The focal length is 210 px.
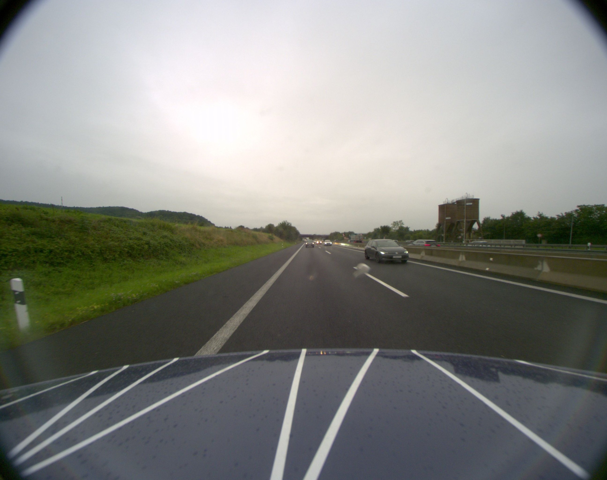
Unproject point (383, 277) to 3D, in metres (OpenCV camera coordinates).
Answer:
(3.32, 1.47, 9.02)

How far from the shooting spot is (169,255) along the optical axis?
13248 millimetres

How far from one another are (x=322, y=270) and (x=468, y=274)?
648cm

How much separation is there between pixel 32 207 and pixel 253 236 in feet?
91.6

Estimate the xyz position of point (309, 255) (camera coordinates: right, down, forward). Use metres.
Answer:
(0.53, 1.36, 22.05)

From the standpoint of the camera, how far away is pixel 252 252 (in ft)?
94.9

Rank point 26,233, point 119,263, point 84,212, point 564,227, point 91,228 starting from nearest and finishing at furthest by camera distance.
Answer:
1. point 26,233
2. point 119,263
3. point 91,228
4. point 84,212
5. point 564,227

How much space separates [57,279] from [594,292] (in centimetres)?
1571

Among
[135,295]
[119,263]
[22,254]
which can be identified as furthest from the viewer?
[119,263]

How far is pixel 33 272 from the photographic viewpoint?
701 centimetres

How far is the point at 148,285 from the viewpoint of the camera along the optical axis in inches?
292

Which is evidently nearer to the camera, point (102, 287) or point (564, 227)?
point (102, 287)

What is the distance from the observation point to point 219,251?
20595 mm

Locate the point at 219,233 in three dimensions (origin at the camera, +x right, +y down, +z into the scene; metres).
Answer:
(-10.69, -1.16, 26.60)

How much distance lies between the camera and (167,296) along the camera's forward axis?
691 centimetres

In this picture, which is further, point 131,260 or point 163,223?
point 163,223

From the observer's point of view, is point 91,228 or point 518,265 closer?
point 518,265

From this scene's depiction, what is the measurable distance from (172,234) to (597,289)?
870 inches

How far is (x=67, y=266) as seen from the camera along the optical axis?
808 centimetres

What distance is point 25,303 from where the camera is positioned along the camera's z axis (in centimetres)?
573

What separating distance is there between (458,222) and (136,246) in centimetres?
9073

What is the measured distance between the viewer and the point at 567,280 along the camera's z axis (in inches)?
241

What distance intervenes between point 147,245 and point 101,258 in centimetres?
287
